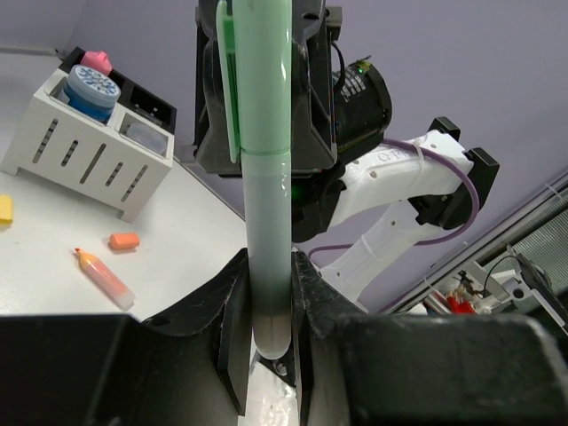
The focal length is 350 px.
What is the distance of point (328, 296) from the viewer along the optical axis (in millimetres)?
91

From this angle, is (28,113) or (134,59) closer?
(28,113)

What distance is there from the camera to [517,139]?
718 millimetres

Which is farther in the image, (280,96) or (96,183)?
(96,183)

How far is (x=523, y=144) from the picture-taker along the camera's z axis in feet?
2.358

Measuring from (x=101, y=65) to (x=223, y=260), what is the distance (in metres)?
0.390

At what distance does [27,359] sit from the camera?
0.033 meters

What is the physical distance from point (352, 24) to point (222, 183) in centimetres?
45.7

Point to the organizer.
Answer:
(84, 155)

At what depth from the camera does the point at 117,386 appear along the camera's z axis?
3.1 centimetres

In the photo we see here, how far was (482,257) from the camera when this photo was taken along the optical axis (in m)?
0.897

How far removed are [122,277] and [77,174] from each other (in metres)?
0.162

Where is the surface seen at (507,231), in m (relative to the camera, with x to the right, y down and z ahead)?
(0.505, 0.030, 0.787)

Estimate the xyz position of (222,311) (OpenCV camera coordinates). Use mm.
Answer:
(-15, 22, 82)

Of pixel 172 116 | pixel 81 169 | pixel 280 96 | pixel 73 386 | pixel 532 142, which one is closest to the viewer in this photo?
pixel 73 386

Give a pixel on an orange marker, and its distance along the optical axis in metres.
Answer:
[105,275], 0.455 metres

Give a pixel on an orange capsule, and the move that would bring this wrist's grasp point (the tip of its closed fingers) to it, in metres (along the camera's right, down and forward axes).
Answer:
[124, 240], offset (-0.235, 0.018, 0.364)

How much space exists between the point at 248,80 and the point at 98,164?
1.605ft

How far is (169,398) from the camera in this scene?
0.042 metres

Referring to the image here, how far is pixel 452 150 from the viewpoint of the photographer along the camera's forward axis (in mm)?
380
